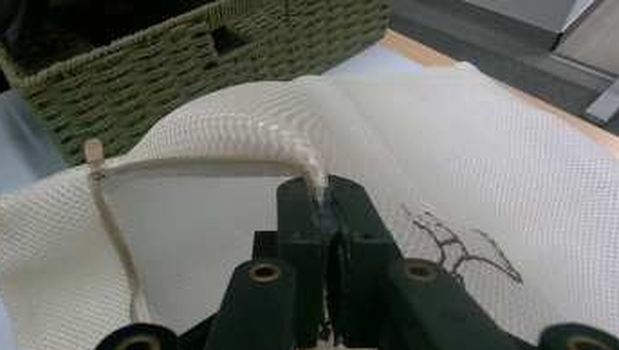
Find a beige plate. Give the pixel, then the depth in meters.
No beige plate in this image.

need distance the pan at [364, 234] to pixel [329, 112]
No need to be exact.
No pan in view.

Find the basket. Give the pixel, then the depth in meters.
[175, 71], 0.31 meters

Pixel [406, 199] and pixel [349, 156]: distance? No need to be exact.
0.06 meters.

Would you say pixel [266, 280] lies more than 0.12 meters from where the camera is?
No.

